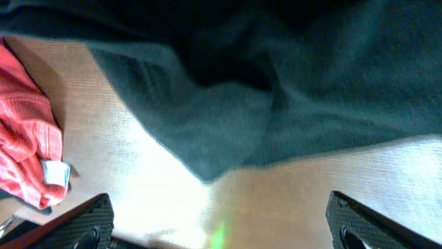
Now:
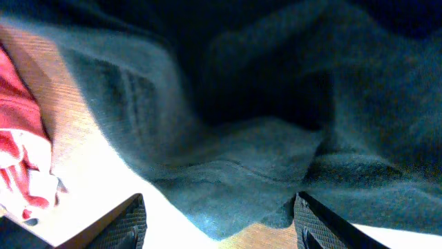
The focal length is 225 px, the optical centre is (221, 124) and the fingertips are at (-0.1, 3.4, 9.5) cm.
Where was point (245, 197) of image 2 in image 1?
[227, 144]
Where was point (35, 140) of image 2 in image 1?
[48, 131]
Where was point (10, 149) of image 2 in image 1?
[24, 143]
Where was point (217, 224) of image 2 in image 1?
[209, 167]
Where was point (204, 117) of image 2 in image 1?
[198, 80]
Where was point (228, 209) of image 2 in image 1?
[216, 155]
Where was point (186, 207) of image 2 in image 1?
[186, 156]
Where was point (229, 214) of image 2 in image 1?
[217, 158]
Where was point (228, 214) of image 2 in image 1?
[217, 159]
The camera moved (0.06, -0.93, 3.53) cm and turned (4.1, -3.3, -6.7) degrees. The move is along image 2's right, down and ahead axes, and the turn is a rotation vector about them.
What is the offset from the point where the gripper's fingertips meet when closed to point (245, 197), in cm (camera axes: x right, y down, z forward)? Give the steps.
Same point in image 1: (227, 144)
Lens distortion: small
Without the rotation = (227, 144) rotated by (-4.1, 3.3, 6.7) degrees = (237, 162)
Disparity in y = 162 - 197 = -35 px
Pixels from centre = 162 - 124 = 38 px
Depth = (focal length * move down - pixels from centre * move ahead) / disparity = (225 * (-0.93) - 38 * 3.53) / (-35) = (-209.25 - 134.14) / (-35) = -343.39 / (-35) = 9.8 cm
Right of the camera = (x - centre x) * depth / focal length = (245 - 221) * 9.8 / 225 = 1.0 cm
Down from the camera = (y - centre y) * depth / focal length = (197 - 124) * 9.8 / 225 = 3.2 cm
Offset = (right, down, depth) - fingertips = (1.0, 3.2, 9.8) - (-0.1, 3.4, 9.5) = (1.1, -0.2, 0.3) cm
Would the fingertips close on that exact spot? yes
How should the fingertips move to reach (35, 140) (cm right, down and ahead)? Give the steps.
Same point in image 1: (48, 131)
Lens distortion: small
Without the rotation = (48, 131) rotated by (-4.1, 3.3, 6.7) degrees = (67, 128)
Disparity in x = 67 - 35 = 32 px
Pixels from centre = 67 - 221 = -154 px
Depth = (focal length * move right - pixels from centre * move ahead) / disparity = (225 * 0.06 - (-154) * 3.53) / 32 = (13.5 - (-543.62)) / 32 = 557.12 / 32 = 17.4 cm
Right of the camera: about -14.6 cm
Down from the camera: about 1.2 cm
Offset = (right, down, depth) - fingertips = (-14.6, 1.2, 17.4) - (-0.1, 3.4, 9.5) = (-14.5, -2.2, 7.9) cm
Would the fingertips close on that exact spot? no
